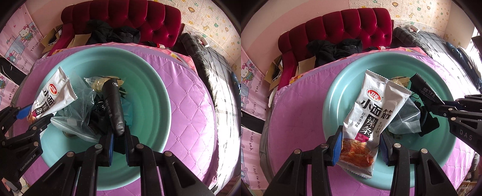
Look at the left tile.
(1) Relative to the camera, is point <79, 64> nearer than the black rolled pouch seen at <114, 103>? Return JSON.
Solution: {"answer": false}
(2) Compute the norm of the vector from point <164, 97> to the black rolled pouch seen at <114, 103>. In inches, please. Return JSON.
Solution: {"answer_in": 3.2}
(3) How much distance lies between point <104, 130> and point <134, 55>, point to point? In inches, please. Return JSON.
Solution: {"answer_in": 5.8}
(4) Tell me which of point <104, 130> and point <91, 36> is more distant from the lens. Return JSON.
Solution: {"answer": "point <91, 36>"}
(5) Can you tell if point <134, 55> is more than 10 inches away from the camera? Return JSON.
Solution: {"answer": false}
